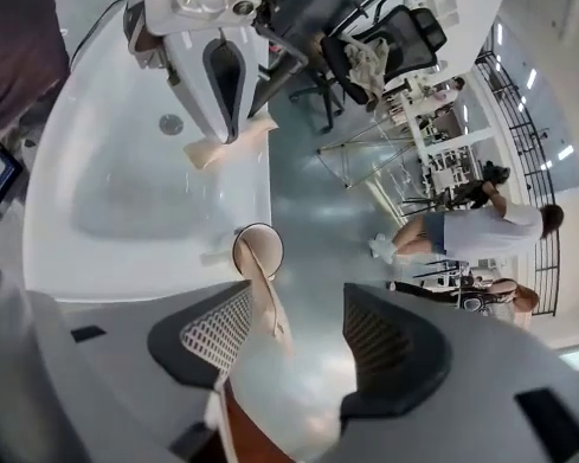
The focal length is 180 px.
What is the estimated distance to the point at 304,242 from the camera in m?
1.12

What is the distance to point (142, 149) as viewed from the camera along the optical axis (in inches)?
8.68

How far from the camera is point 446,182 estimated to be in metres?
3.63

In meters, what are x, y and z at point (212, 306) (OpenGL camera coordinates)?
(-0.033, -0.033, -0.075)

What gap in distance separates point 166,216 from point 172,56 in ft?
0.73

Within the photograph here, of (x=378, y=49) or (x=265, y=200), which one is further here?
(x=378, y=49)

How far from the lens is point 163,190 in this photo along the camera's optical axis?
0.25 meters

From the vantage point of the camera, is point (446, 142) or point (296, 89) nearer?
point (296, 89)

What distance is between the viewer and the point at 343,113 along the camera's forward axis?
5.055 feet

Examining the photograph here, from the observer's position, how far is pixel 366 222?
63.67 inches

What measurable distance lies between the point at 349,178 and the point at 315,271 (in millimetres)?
884

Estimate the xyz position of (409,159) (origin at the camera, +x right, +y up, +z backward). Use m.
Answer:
(2.582, 1.473, -3.165)

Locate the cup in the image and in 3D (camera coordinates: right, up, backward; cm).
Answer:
(258, 249), at (-4.5, -2.7, -26.6)

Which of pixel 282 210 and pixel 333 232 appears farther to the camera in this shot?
pixel 333 232

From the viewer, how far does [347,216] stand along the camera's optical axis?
1.42m

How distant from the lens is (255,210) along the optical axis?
1.129ft

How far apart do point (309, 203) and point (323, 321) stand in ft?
2.66

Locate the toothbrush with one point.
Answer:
(269,302)

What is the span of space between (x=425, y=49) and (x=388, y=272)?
2157mm
